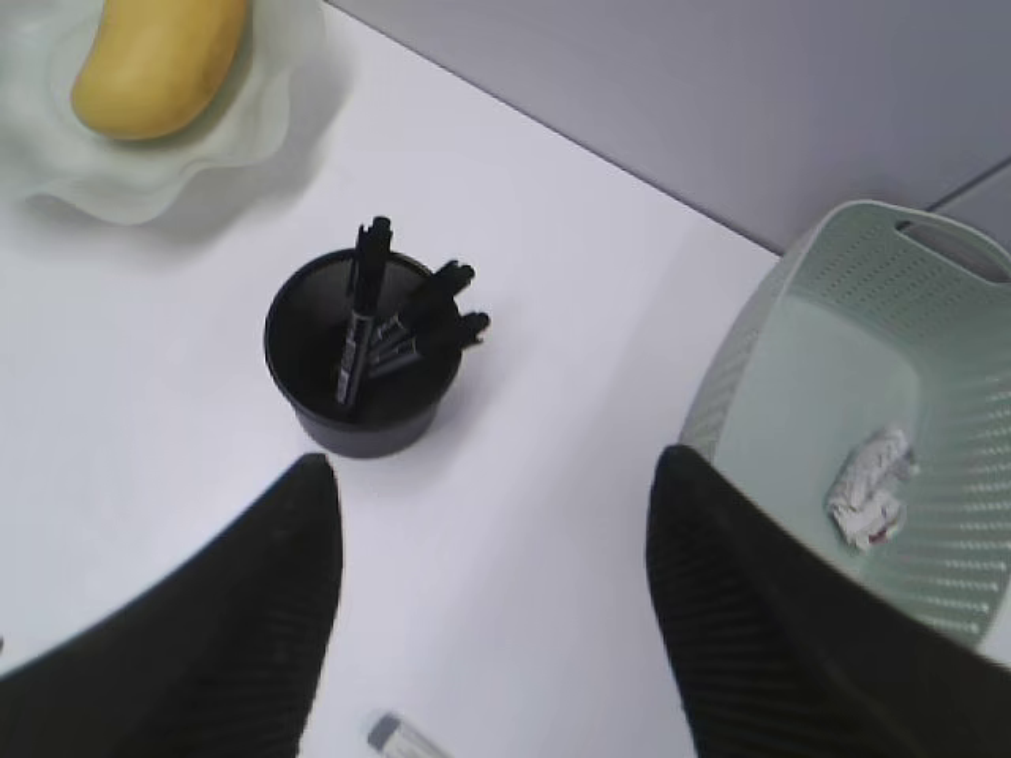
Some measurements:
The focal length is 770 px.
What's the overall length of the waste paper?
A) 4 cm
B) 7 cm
B)

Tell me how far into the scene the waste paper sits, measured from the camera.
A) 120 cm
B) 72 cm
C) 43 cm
C)

